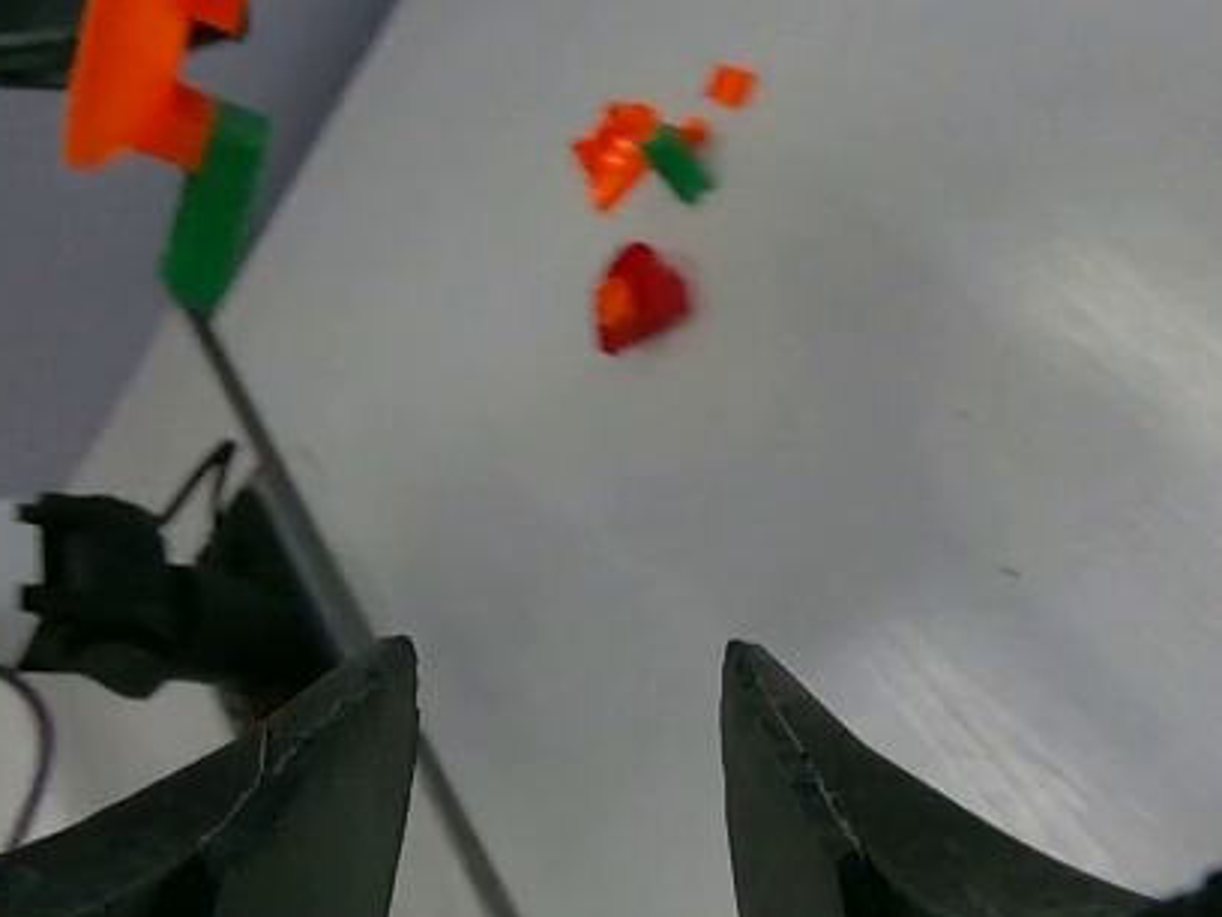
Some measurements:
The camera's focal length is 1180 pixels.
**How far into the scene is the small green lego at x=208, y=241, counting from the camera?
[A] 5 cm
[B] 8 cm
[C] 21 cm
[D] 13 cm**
C

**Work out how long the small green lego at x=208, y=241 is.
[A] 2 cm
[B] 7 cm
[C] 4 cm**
C

